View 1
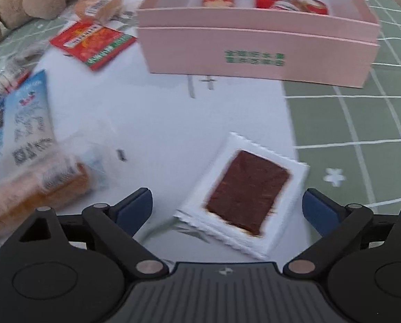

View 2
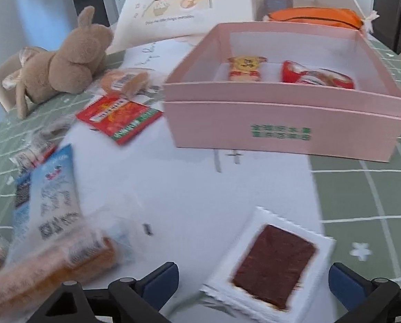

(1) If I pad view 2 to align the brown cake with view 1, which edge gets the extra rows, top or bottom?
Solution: Bottom.
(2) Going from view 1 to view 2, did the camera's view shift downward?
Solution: No.
